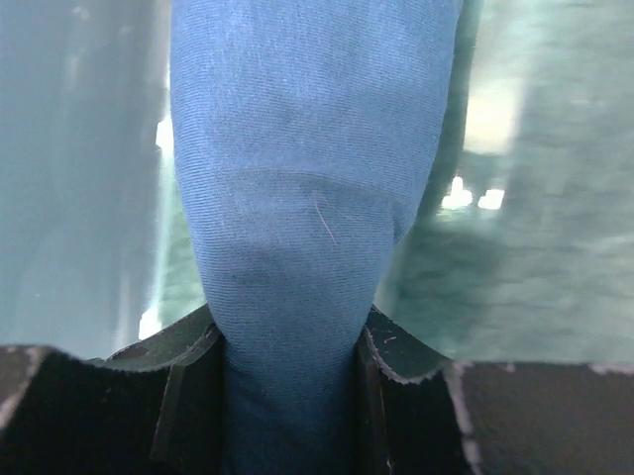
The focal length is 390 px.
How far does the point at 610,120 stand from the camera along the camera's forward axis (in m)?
0.137

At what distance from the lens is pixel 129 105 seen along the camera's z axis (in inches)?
8.49

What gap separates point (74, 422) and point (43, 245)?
266 millimetres

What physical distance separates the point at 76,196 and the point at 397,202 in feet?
0.728

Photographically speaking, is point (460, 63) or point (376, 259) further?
point (460, 63)

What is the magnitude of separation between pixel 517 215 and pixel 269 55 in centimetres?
11.7

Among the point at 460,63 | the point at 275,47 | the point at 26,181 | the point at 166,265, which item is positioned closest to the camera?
the point at 275,47

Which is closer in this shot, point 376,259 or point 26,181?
point 376,259

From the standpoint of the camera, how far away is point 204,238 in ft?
0.292

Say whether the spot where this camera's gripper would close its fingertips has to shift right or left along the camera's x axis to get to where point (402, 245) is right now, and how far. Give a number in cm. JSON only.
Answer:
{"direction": "right", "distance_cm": 4.4}

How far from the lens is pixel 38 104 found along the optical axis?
0.774 feet

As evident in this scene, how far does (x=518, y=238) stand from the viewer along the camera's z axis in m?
0.153

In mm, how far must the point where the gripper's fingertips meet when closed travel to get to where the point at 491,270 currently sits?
78

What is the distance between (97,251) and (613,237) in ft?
0.871

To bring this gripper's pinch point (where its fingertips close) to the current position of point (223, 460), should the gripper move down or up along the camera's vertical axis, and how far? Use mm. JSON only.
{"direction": "down", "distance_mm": 35}

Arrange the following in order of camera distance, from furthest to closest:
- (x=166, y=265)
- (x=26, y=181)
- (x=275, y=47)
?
(x=26, y=181) > (x=166, y=265) > (x=275, y=47)

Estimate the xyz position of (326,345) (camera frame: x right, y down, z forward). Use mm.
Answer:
(3, 25, 93)

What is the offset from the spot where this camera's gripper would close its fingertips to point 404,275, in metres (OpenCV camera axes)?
(0.045, -0.002, 0.022)

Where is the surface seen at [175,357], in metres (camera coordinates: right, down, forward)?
(-0.026, 0.022, 0.072)

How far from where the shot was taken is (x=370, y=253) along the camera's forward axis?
9.5 centimetres

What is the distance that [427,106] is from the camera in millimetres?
98

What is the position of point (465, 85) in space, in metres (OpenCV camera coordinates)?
(0.059, -0.061, 0.151)

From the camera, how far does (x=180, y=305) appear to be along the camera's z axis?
222mm

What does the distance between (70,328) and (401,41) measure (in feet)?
0.898

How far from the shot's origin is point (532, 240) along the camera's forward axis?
151 millimetres

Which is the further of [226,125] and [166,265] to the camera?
[166,265]
